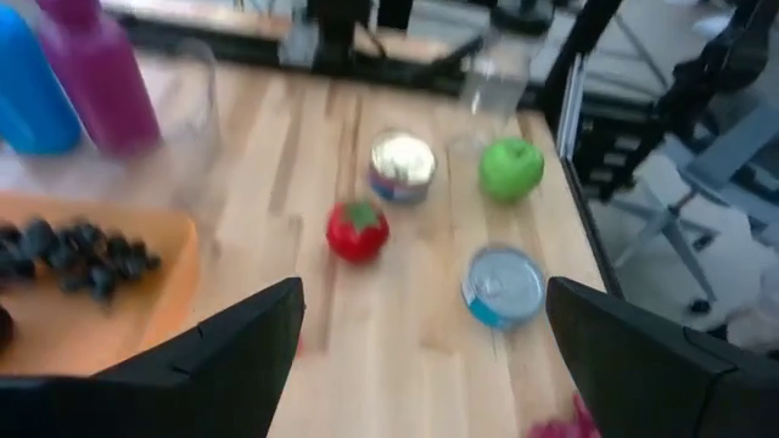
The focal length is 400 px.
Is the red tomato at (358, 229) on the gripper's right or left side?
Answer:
Left.
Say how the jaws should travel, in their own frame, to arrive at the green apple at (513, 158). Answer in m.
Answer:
Right by 0.135 meters / down by 0.035 meters / forward by 0.381 meters.
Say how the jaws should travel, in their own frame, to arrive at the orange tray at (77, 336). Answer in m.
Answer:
Left by 0.282 meters / down by 0.151 meters / forward by 0.184 meters.
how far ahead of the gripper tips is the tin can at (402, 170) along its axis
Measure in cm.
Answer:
Approx. 36.7 centimeters.
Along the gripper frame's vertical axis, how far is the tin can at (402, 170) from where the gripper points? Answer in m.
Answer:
Down by 0.047 meters.
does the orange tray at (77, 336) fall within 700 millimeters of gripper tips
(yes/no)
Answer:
Yes.
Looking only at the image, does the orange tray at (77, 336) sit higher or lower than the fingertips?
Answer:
Lower.
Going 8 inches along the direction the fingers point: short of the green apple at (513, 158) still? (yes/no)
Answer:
Yes.
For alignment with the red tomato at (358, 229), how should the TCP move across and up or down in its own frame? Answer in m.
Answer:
Left by 0.045 meters / down by 0.082 meters.
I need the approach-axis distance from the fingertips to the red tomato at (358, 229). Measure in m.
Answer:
Approx. 0.263 meters.
